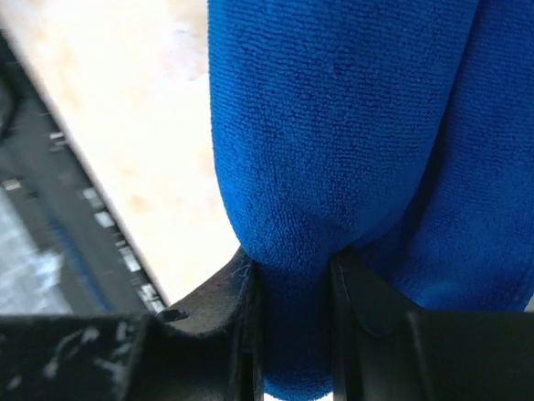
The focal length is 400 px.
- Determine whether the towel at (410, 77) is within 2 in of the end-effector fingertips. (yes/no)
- No.
